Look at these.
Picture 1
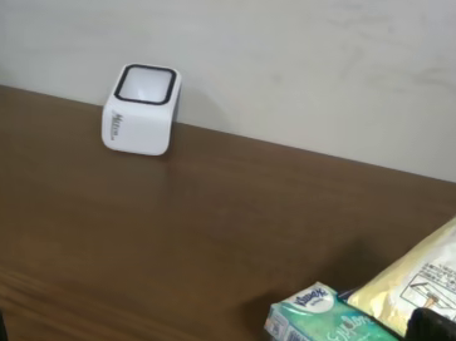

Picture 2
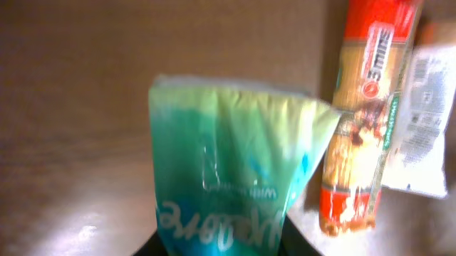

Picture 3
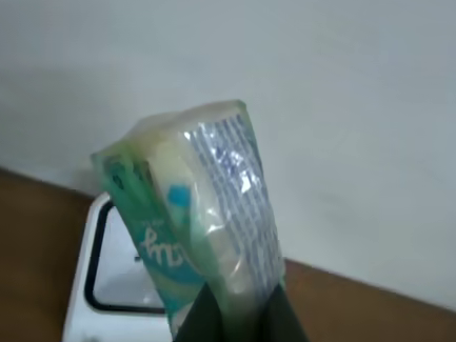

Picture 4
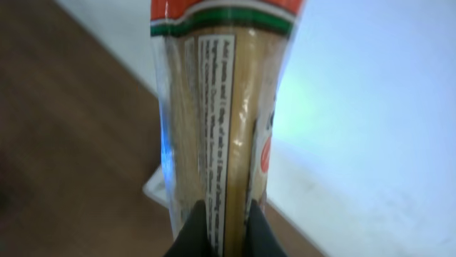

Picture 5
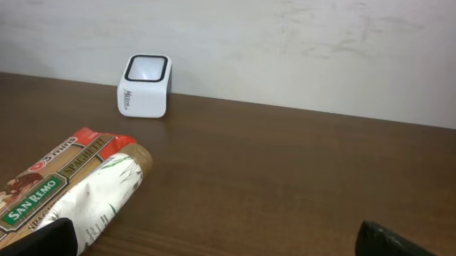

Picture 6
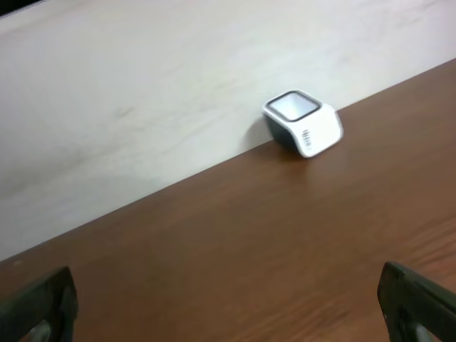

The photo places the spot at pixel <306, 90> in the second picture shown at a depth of 29.2 cm.
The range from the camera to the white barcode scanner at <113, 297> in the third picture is 25.5 cm.
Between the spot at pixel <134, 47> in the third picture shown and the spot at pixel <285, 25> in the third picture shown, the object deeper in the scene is the spot at pixel <134, 47> in the third picture shown.
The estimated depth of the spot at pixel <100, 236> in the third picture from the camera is 26.8 cm.
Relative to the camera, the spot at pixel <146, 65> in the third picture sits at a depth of 24.4 cm.
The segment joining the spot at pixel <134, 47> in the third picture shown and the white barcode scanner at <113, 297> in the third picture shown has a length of 18.0 cm.
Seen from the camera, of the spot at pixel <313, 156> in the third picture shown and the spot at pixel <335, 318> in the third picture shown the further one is the spot at pixel <335, 318> in the third picture shown.
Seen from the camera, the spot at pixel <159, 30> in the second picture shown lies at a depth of 25.3 cm.
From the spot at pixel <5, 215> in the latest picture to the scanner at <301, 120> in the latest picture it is 58.8 cm.
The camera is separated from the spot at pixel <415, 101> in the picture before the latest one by 58.3 cm.
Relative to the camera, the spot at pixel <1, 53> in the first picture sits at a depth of 68.1 cm.
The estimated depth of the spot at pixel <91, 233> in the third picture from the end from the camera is 27.7 cm.
